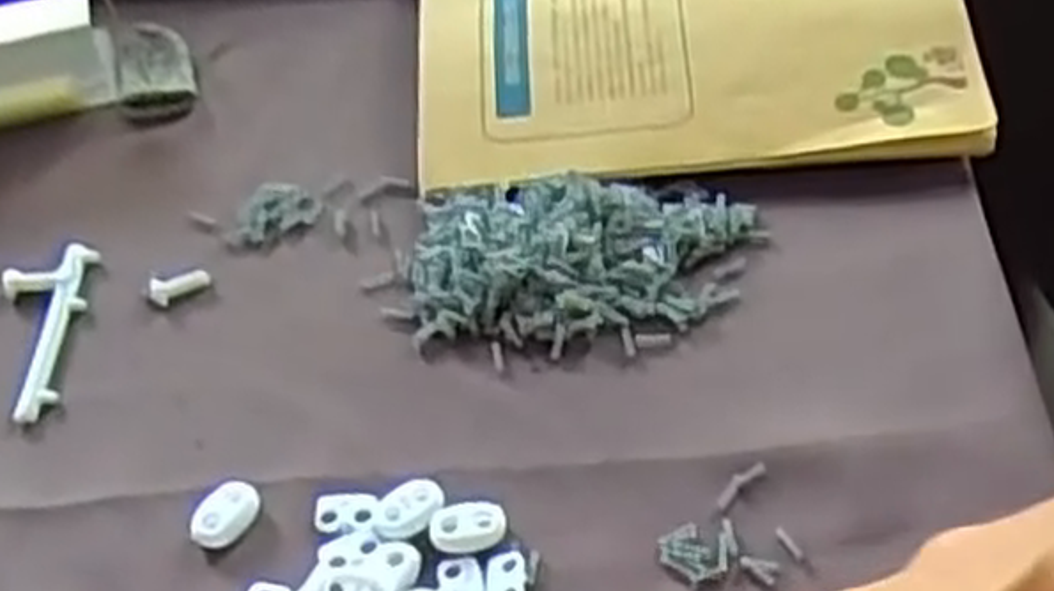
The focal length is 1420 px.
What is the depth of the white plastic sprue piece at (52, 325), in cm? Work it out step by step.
Edges: (73, 242), (20, 427)
Physical size ≈ 6.4 cm
Size in the image = √((73 − 20)² + (427 − 242)²) = 192 px
Depth = focal length × physical size / size in the image = 1420 × 6.4 / 192 = 47.3 cm
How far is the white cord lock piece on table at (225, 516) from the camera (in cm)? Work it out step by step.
Edges: (253, 485), (196, 545)
Physical size ≈ 2.5 cm
Size in the image = √((253 − 196)² + (545 − 485)²) = 83 px
Depth = focal length × physical size / size in the image = 1420 × 2.5 / 83 = 42.8 cm
